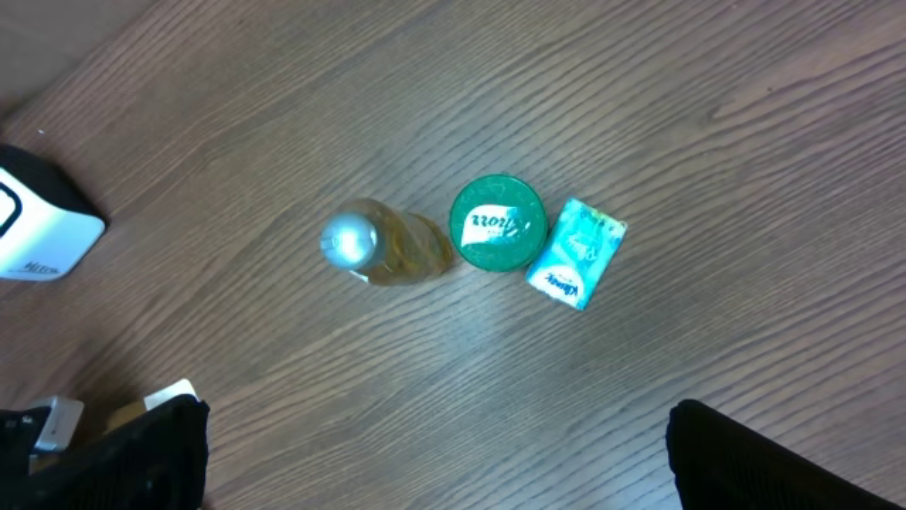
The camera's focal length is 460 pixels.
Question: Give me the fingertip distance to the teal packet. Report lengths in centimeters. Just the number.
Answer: 26.9

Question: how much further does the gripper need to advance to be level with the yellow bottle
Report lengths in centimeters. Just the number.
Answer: 14.9

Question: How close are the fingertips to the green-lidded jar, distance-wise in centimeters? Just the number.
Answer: 21.2

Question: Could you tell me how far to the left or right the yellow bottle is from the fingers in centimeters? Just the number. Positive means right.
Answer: -3.5

